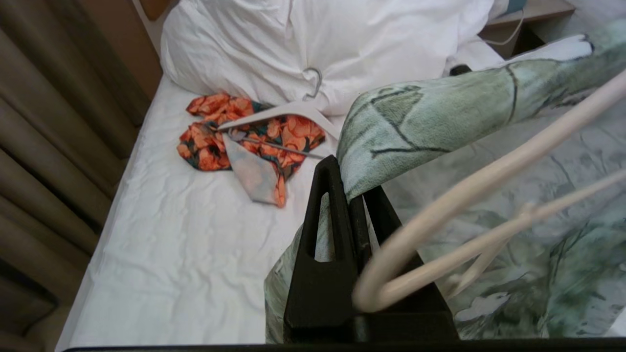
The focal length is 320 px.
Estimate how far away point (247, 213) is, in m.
0.736
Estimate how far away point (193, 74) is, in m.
1.009
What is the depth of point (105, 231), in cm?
76.0
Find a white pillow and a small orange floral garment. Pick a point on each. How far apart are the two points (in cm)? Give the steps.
White pillow: at (242, 45), depth ≈ 88.1 cm
Small orange floral garment: at (290, 131), depth ≈ 85.9 cm
Difference across the image ≈ 27.9 cm
Depth difference = 88.1 − 85.9 = 2.2 cm
Total distance = √(difference across the image² + depth difference²) = √(27.9² + 2.2²) = 28.0 cm
